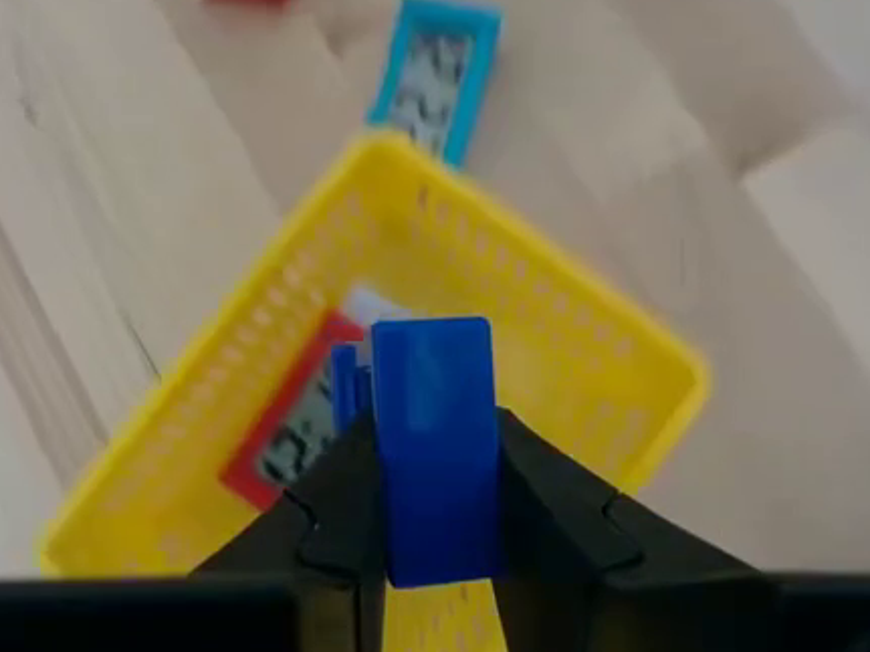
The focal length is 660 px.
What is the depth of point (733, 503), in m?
0.212
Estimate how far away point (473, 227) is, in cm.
18.1
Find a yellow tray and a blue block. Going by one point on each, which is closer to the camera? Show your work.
Yellow tray: at (394, 231), depth ≈ 21.9 cm
Blue block: at (430, 354), depth ≈ 8.8 cm
Depths: 8.8 < 21.9
Answer: blue block
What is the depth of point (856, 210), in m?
0.217
